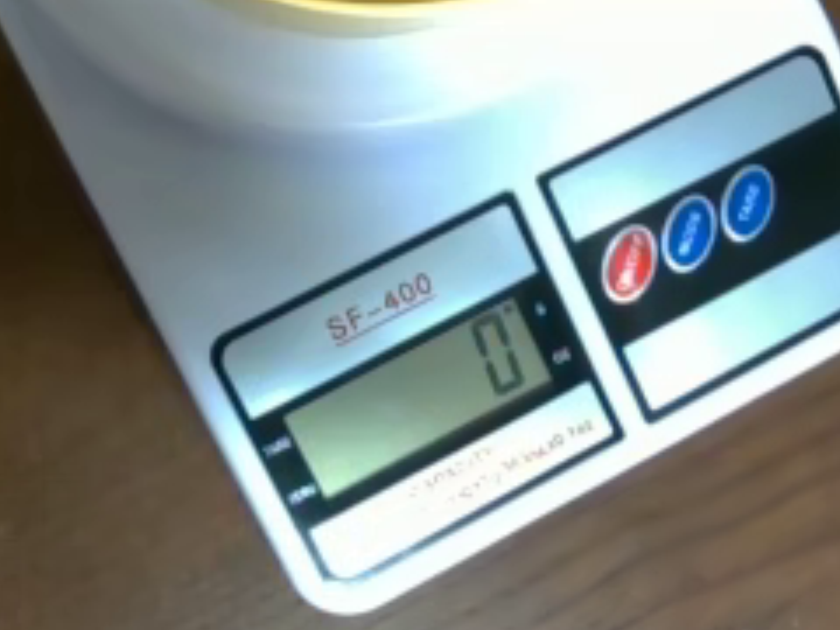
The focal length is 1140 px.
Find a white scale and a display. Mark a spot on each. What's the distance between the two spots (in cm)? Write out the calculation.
White scale: at (505, 229), depth ≈ 22.6 cm
Display: at (474, 369), depth ≈ 22.7 cm
Gap in the image plane ≈ 2.8 cm
Depth gap = 22.7 - 22.6 = 0.1 cm
Total distance = sqrt(gap in the image plane^2 + depth gap^2) = sqrt(2.8^2 + 0.1^2) = 2.8 cm
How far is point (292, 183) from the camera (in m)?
0.22
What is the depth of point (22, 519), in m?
0.23
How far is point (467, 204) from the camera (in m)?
0.22
